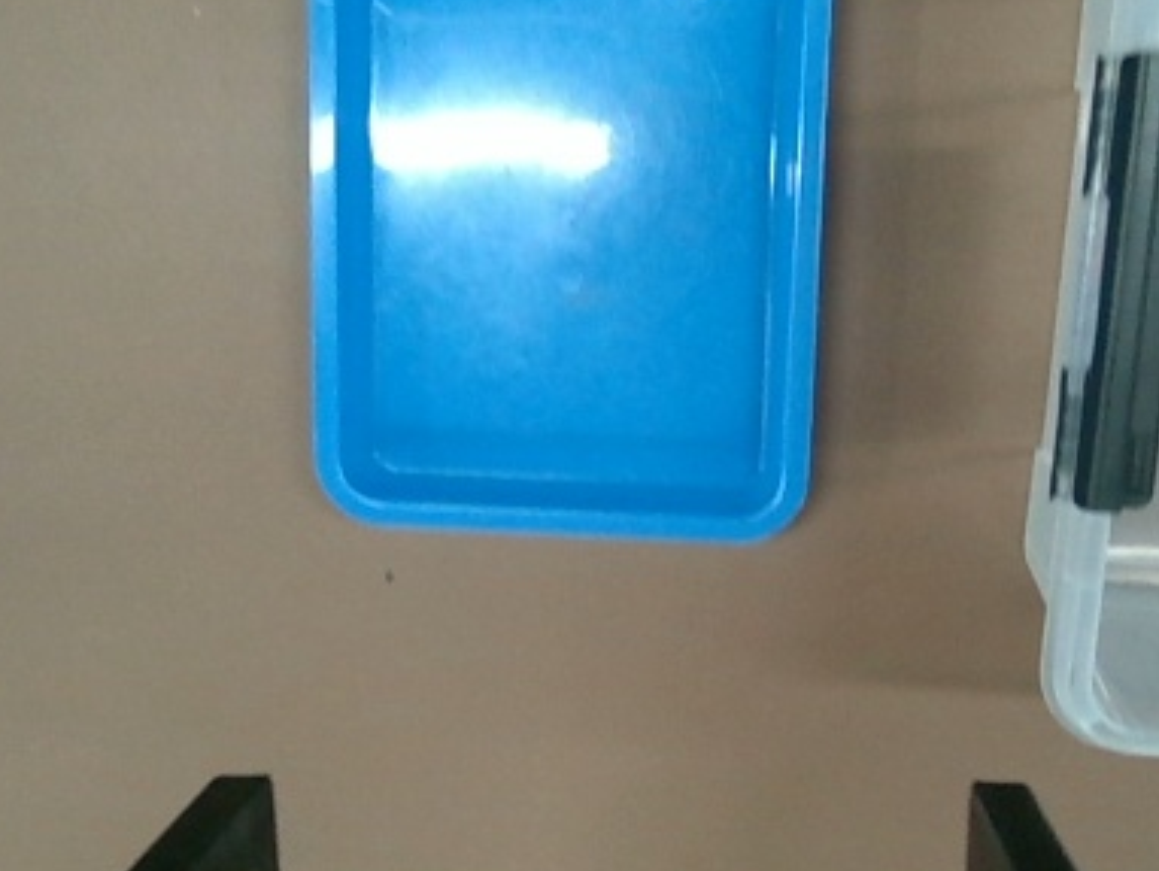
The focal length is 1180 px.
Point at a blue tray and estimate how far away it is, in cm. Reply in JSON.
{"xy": [568, 77], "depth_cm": 62.0}
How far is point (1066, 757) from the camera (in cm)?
66.7
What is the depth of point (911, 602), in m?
0.657
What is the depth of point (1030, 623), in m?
0.656
